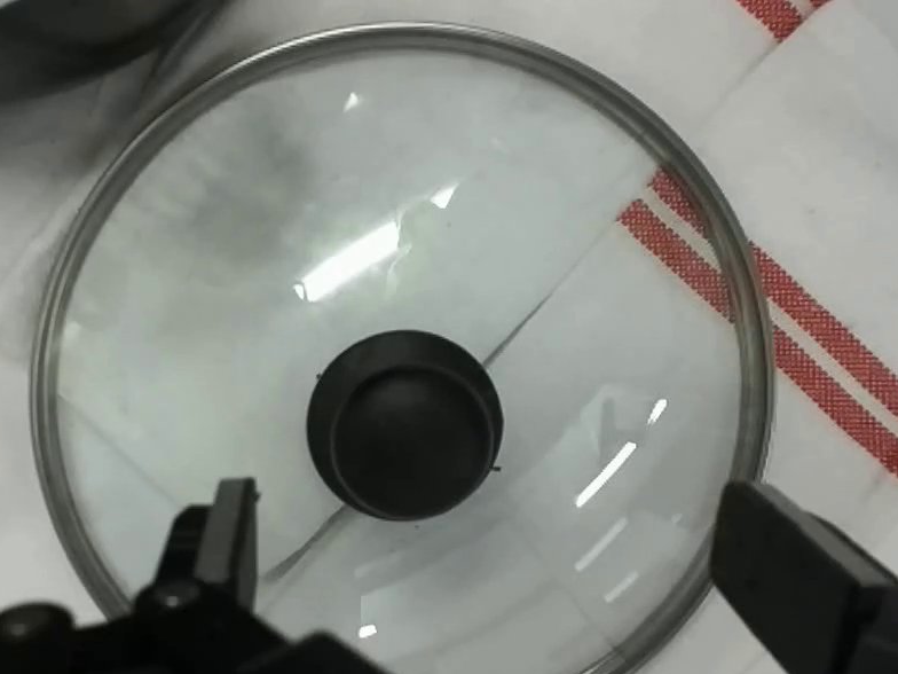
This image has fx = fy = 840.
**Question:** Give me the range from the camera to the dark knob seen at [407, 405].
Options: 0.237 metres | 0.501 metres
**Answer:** 0.237 metres

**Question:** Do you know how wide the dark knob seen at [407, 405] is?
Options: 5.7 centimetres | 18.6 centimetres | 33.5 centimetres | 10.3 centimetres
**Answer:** 5.7 centimetres

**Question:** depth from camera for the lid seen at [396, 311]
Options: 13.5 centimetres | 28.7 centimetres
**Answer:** 28.7 centimetres

